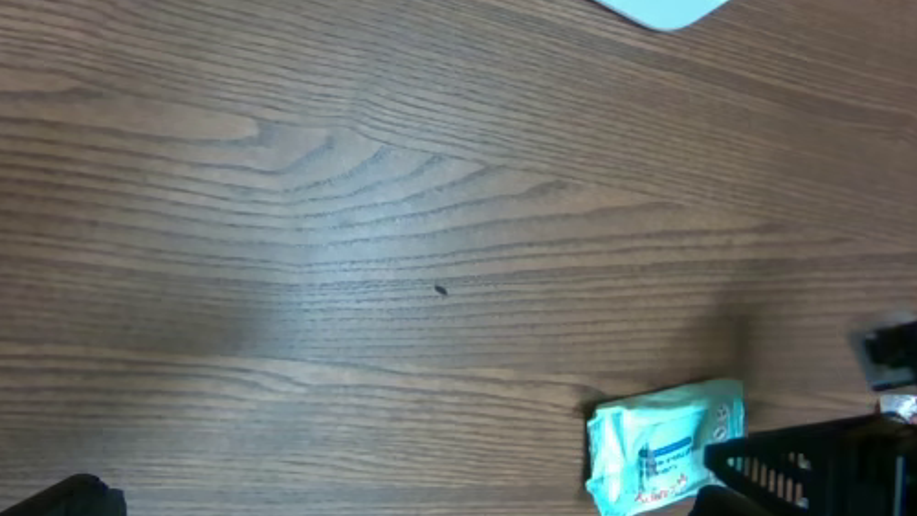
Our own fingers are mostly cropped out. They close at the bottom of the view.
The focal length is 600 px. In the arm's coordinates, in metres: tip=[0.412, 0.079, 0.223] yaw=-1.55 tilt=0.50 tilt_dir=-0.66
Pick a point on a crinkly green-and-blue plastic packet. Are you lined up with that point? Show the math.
Crinkly green-and-blue plastic packet: pixel (655, 428)
Where the gripper would land: (252, 332)
Gap right in the picture ≈ 0.254 m
Gap up in the picture ≈ -0.069 m
Picture right, in the arm's axes = (cos(yaw), sin(yaw)) = (cos(-1.55), sin(-1.55)) = (0.021, -1.000)
Picture up, in the arm's axes = (-sin(yaw), cos(yaw)) = (1.000, 0.021)
Move = gap right · picture right + gap up · picture up = 0.254 · (0.021, -1.000) + (-0.069) · (1.000, 0.021) = (-0.064, -0.255) m
Goal = tip + move = (0.412, 0.079) + (-0.064, -0.255) = (0.348, -0.176) m
Length of the move = √((-0.064)² + (-0.255)²) = 0.263 m
Lined up (within 0.02 m)? 0.263 ≥ 0.02, so no
